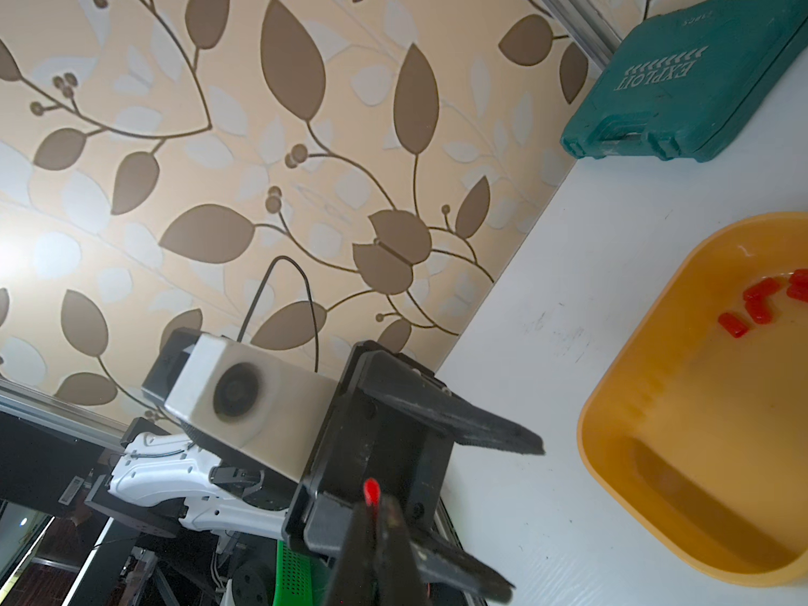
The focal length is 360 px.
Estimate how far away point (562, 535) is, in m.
0.378
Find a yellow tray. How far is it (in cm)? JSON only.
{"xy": [718, 421], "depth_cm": 30.6}
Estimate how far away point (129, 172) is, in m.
0.573
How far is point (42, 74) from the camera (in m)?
0.516
